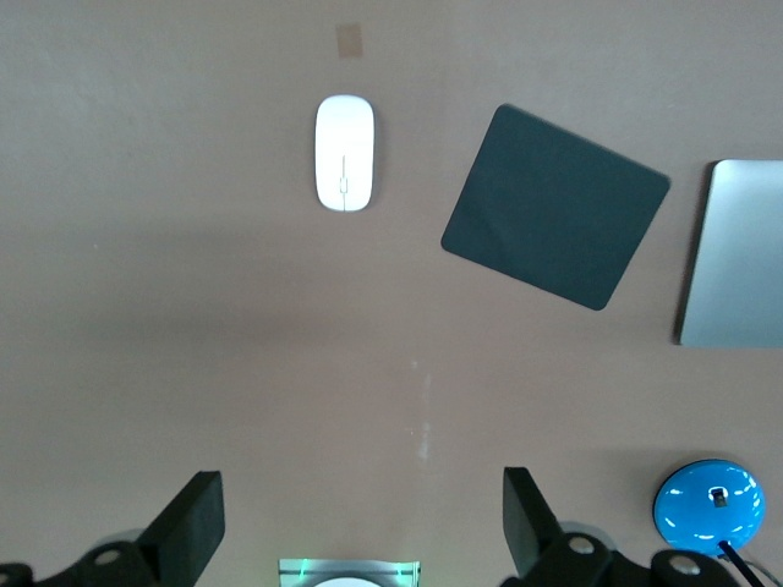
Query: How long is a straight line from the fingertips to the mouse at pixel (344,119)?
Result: 15.3 inches
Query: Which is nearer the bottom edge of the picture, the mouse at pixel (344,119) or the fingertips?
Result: the fingertips
